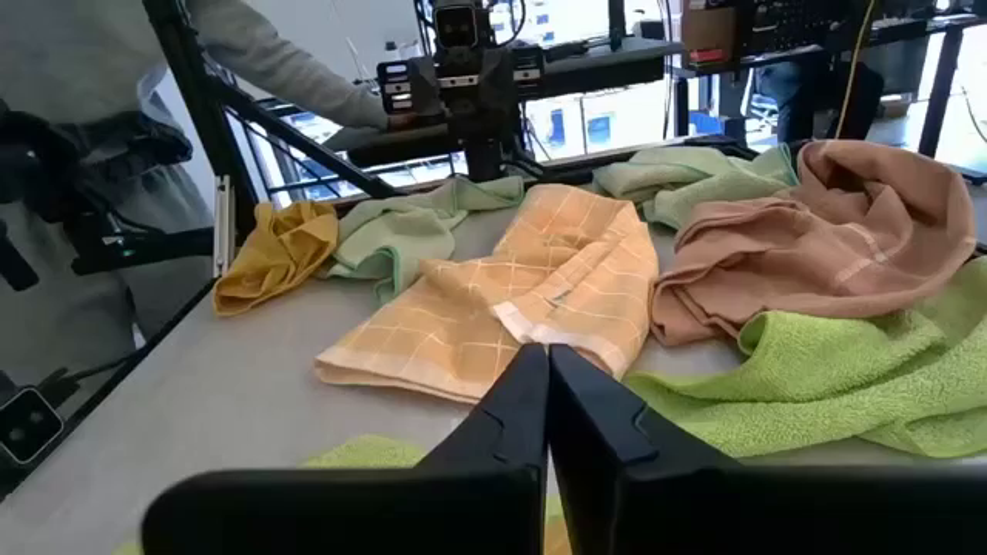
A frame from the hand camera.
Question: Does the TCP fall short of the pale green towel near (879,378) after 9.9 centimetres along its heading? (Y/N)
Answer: Y

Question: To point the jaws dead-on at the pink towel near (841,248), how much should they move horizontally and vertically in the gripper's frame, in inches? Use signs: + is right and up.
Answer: (10.2, -2.3)

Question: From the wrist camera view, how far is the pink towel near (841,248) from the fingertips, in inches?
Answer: 15.1

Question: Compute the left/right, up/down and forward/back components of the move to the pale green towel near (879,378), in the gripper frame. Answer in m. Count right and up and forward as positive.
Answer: (0.216, -0.103, 0.160)

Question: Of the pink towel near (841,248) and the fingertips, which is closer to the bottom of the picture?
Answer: the fingertips

